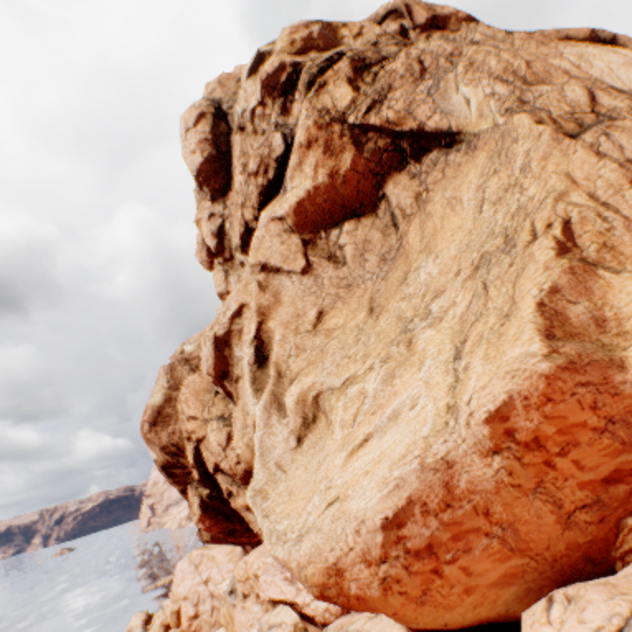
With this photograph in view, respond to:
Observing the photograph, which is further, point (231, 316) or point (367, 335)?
point (231, 316)

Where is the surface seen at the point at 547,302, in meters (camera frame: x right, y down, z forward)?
(5.10, -0.26, 11.43)

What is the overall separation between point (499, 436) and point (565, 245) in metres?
5.21

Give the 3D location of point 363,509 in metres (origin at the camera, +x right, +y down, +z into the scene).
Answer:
(1.02, 4.13, 10.71)

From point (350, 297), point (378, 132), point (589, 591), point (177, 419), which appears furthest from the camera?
point (177, 419)

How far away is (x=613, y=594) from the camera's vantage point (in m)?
9.01

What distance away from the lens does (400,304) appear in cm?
1515

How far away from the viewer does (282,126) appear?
69.6ft

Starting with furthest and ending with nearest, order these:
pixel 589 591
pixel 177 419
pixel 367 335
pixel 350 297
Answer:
pixel 177 419
pixel 350 297
pixel 367 335
pixel 589 591

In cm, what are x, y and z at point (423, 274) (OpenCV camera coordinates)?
(310, -110, 1524)

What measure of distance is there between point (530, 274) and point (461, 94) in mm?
9974

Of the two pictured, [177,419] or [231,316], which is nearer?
[231,316]

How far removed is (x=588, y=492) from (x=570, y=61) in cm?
1618

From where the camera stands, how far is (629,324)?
1131 cm

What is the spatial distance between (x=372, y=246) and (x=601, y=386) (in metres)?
9.54

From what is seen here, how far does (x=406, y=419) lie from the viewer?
39.2ft

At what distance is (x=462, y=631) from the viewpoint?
12.0m

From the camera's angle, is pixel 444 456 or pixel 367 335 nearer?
pixel 444 456

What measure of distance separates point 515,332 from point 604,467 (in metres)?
3.52

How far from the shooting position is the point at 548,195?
45.7 feet

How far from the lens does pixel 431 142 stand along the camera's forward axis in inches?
758

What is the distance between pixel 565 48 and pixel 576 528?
18.0 metres

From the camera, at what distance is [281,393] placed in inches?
602
